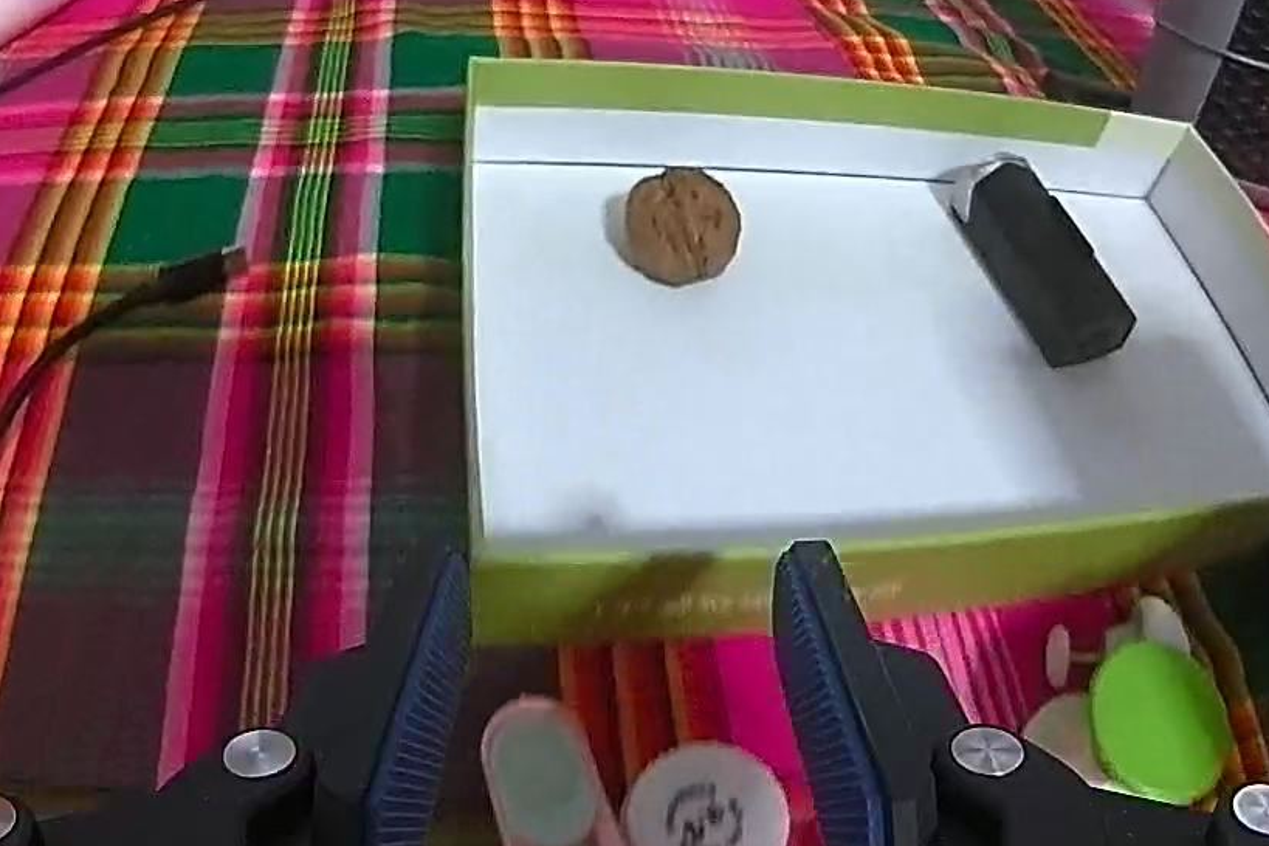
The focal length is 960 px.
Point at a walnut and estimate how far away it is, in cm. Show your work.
Pixel: (685, 226)
Edge pixels: (619, 257), (734, 200)
Apparent size = √((734 − 619)² + (257 − 200)²) = 128 px
Actual size ≈ 3.2 cm
Distance = focal length × actual size / apparent size = 960 × 3.2 / 128 = 24.0 cm
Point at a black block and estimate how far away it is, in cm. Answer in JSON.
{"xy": [1038, 275], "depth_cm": 24.4}
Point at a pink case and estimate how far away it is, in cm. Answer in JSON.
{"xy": [567, 845], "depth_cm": 12.9}
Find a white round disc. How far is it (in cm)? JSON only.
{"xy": [707, 823], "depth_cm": 13.6}
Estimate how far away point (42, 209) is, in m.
0.23
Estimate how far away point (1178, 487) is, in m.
0.22
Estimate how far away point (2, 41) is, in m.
0.29
